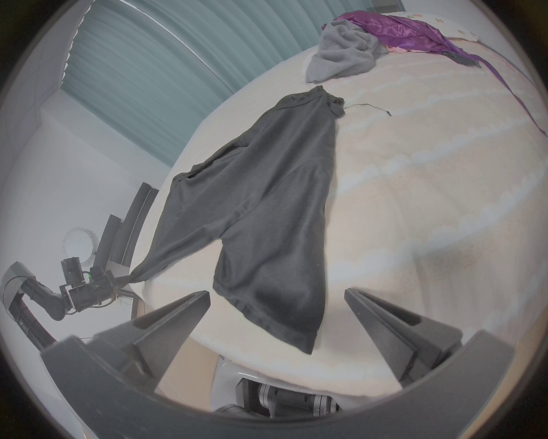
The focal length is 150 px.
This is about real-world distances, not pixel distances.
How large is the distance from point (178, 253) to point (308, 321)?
257 millimetres

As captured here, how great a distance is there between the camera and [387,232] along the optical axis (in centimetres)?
9.6

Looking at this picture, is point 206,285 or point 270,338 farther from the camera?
point 206,285

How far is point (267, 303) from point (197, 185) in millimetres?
334

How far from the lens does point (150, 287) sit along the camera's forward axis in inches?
11.84

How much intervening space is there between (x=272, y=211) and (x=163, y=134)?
235.9 cm

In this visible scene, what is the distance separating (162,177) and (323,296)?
2.717 metres

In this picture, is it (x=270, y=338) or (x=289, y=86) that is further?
(x=289, y=86)

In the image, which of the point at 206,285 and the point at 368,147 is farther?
the point at 206,285

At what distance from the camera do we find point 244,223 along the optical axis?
6.84 inches

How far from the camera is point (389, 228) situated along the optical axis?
0.096 meters

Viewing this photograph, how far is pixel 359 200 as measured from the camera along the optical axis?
118 millimetres

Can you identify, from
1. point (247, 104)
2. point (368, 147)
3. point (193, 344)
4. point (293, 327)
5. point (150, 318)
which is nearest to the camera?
point (150, 318)

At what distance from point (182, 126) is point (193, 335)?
2165 mm

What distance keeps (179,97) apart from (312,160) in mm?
1956

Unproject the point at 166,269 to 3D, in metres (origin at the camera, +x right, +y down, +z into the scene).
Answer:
(-0.233, 0.108, 0.270)

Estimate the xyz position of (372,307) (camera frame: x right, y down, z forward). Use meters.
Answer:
(0.051, 0.045, 0.061)

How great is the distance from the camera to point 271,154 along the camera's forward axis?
20.2cm

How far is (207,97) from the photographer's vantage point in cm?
121.7

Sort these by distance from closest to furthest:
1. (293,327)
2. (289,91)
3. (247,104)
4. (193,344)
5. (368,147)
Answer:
1. (293,327)
2. (368,147)
3. (193,344)
4. (289,91)
5. (247,104)

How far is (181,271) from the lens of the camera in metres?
0.234

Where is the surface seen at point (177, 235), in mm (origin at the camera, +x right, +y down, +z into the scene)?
(-186, 29, 256)

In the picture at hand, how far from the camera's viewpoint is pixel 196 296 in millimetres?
75
